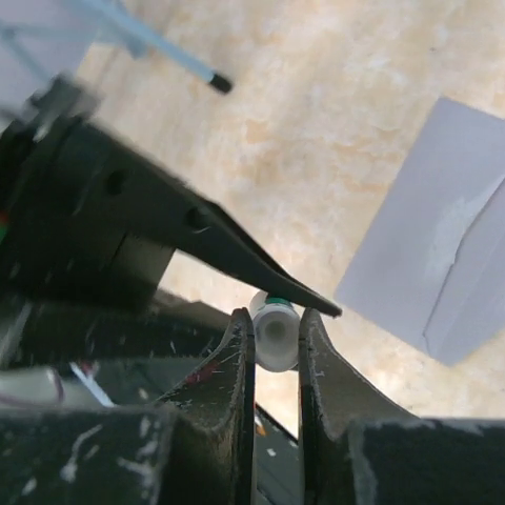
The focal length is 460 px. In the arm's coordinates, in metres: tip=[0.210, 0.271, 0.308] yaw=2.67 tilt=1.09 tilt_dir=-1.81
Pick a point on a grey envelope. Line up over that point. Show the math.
Grey envelope: pixel (457, 262)
Where the gripper would land: (418, 328)
Offset right in the image ≈ 0.037 m
Offset up in the image ≈ 0.059 m
Image right, in the arm's axes = (cos(yaw), sin(yaw)) = (cos(2.67), sin(2.67)) = (-0.891, 0.454)
Image up, in the arm's axes = (-sin(yaw), cos(yaw)) = (-0.454, -0.891)
Move = offset right · image right + offset up · image up = 0.037 · (-0.891, 0.454) + 0.059 · (-0.454, -0.891) = (-0.060, -0.036) m
Goal = tip + move = (0.210, 0.271) + (-0.060, -0.036) = (0.150, 0.235) m
Distance to move = √((-0.060)² + (-0.036)²) = 0.070 m
Already lined up (within 0.02 m)? 0.070 ≥ 0.02, so no
